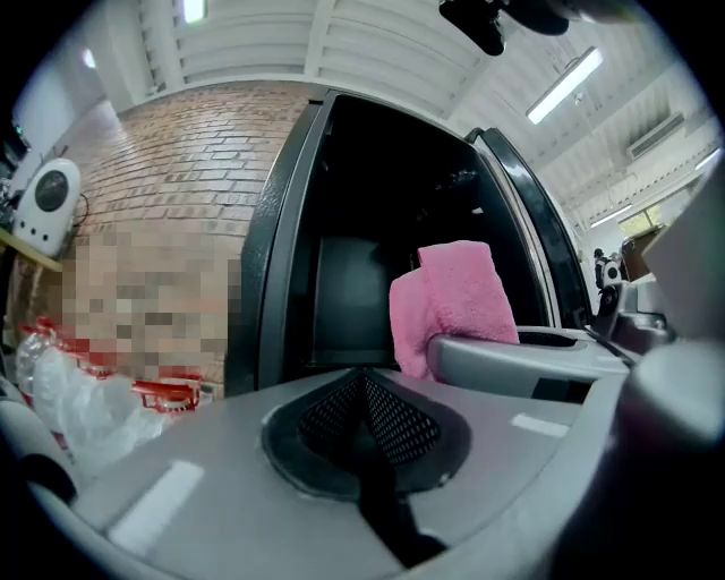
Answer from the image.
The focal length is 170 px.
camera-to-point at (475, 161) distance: 284 millimeters
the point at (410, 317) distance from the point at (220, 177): 792 millimeters
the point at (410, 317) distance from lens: 107 millimeters
